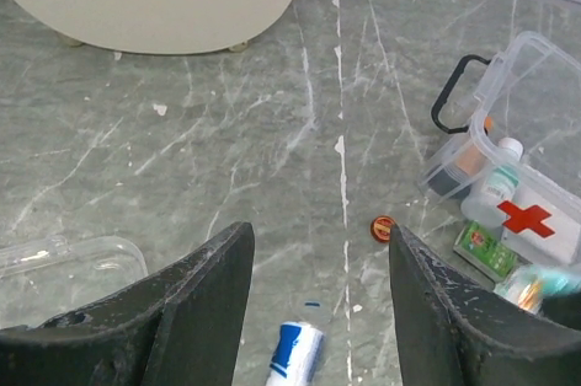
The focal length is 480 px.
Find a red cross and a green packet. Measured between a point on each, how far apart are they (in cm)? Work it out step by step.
Red cross: pixel (531, 218), depth ≈ 45.1 cm
Green packet: pixel (476, 244), depth ≈ 48.0 cm
Offset in the image plane ≈ 5.1 cm
Depth offset = 48.0 - 45.1 = 2.9 cm
Total distance = √(offset in the image plane² + depth offset²) = √(5.1² + 2.9²) = 5.9 cm
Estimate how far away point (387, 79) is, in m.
0.554
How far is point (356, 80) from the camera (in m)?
0.539
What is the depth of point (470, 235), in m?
0.483
